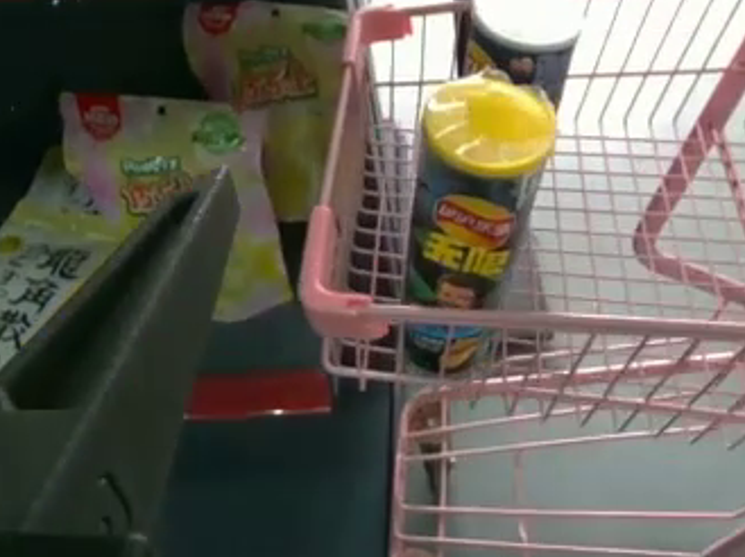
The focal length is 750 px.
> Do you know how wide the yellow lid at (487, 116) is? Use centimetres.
Best guess: 6.7 cm.
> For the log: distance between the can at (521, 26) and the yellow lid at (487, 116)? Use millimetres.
Close to 105 mm.
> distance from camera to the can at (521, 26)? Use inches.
About 17.9 in from the camera.
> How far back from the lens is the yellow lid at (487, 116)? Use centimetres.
37.5 cm or so.
